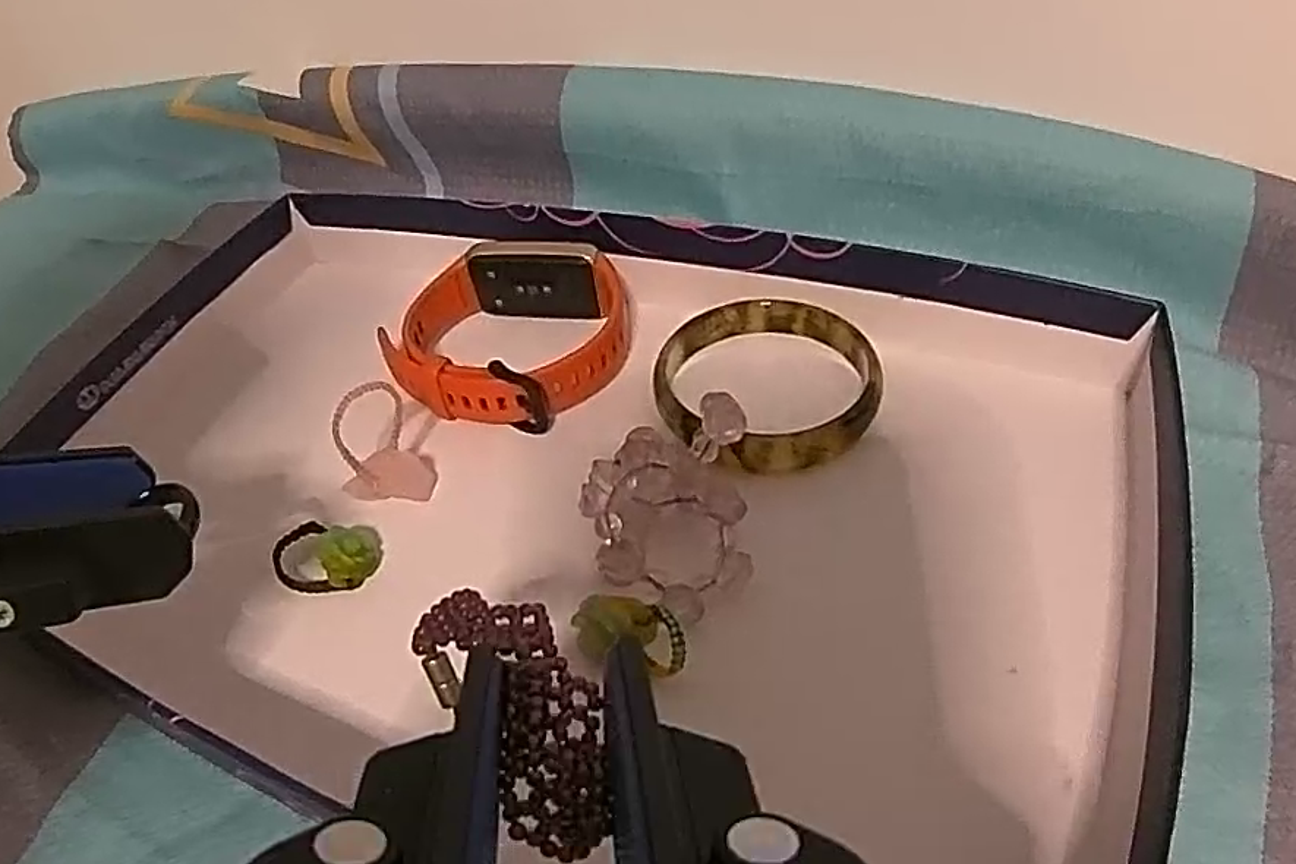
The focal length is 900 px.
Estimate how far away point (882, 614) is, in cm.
18.4
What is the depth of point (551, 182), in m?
0.35
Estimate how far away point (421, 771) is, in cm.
9.6
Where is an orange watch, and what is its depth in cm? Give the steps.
Position in the image: (504, 277)
Opposite edges: (429, 409), (605, 259)
Apparent size = sqrt((605 - 429)^2 + (409 - 259)^2) = 231 px
Real size: about 6.9 cm
Depth = focal length * real size / apparent size = 900 * 6.9 / 231 = 26.9 cm
